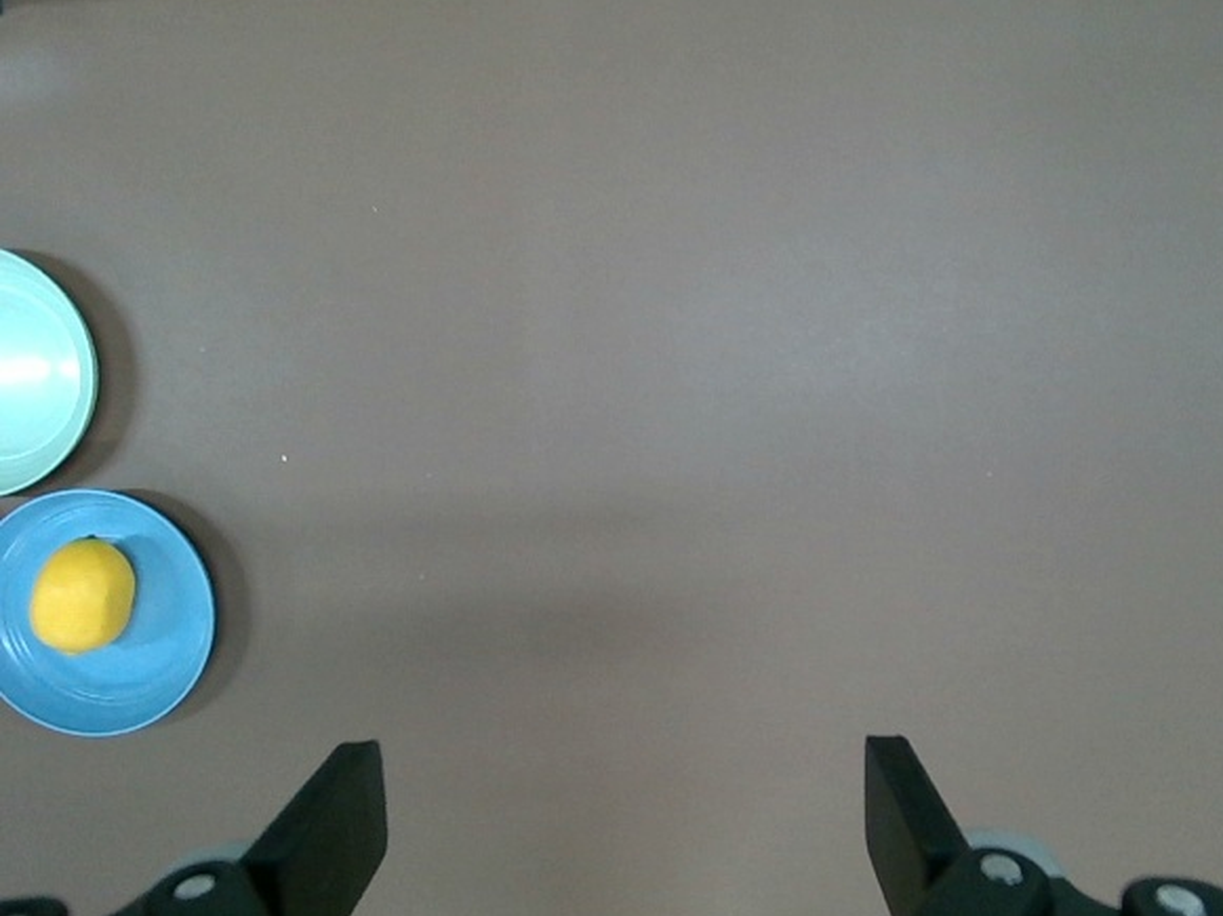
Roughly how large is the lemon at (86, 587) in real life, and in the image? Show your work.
True size: about 8.3 cm
Edges: (62, 649), (105, 541)
Apparent size = sqrt((105 - 62)^2 + (649 - 541)^2) = 116 px
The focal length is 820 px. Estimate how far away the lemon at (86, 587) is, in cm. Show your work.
Depth = focal length * true size / apparent size = 820 * 8.3 / 116 = 58.7 cm
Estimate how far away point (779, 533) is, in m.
0.647
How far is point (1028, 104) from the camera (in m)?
0.619
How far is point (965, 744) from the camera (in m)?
0.657
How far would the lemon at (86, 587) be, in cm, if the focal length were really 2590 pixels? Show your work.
Depth = focal length * true size / apparent size = 2590 * 8.3 / 116 = 185.3 cm
